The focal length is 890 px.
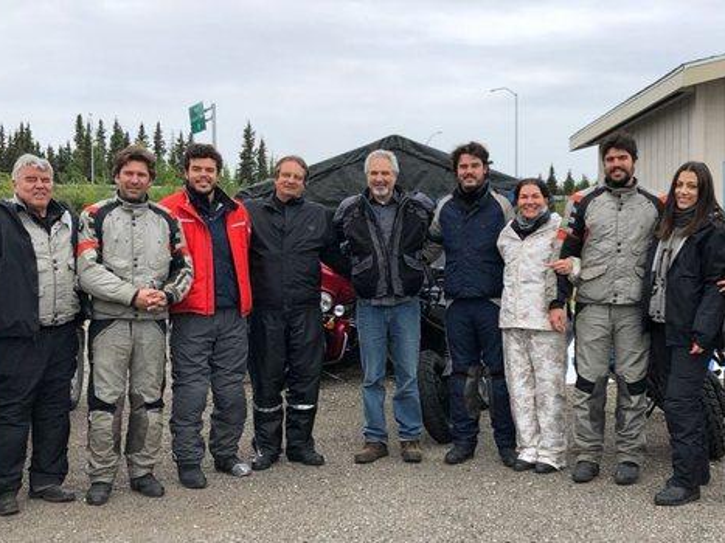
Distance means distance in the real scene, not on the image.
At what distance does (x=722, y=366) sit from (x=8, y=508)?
13.5 feet

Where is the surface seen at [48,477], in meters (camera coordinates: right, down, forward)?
(-1.75, 1.15, 5.04)

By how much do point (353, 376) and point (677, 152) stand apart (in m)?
4.10

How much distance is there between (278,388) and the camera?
568cm

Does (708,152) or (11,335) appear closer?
(11,335)

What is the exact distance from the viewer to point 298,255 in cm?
555

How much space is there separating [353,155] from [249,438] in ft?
13.8

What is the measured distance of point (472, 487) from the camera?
5162 mm

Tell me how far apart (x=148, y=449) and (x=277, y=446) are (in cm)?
91

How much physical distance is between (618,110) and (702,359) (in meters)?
6.47

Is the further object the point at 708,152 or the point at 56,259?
the point at 708,152

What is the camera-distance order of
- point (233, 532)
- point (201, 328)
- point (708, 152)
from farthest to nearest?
1. point (708, 152)
2. point (201, 328)
3. point (233, 532)

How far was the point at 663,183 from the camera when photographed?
9646mm

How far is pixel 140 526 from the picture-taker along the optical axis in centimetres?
458

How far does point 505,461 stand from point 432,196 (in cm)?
467

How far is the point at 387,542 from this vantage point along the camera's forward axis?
14.1 feet

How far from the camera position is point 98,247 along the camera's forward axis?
498 cm

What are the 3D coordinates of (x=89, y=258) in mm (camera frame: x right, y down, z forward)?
(-1485, -72, 4909)

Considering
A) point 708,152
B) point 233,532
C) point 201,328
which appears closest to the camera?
point 233,532

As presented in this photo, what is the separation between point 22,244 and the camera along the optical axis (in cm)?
476

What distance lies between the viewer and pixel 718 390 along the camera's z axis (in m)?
5.56

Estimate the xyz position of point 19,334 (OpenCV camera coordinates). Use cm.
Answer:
(-178, 33, 471)

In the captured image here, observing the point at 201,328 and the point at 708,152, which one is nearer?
the point at 201,328
